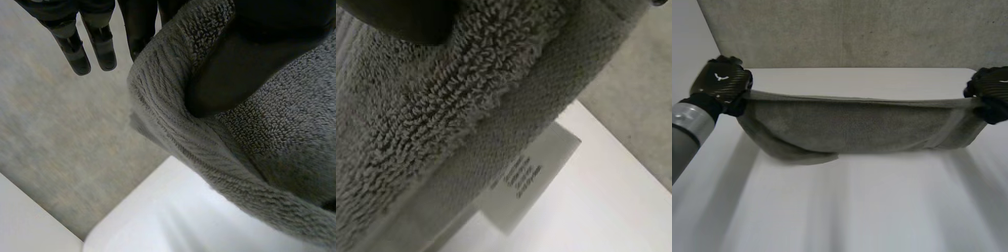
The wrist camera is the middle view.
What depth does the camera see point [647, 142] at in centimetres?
68.0 cm
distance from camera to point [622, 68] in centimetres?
66.8 cm
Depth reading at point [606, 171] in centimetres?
59.3 cm
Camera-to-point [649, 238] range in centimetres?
53.9 cm
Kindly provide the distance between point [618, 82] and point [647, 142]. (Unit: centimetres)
11.0 cm
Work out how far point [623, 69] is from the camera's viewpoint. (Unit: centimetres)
66.7 cm
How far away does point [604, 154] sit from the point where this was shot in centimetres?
62.8 cm
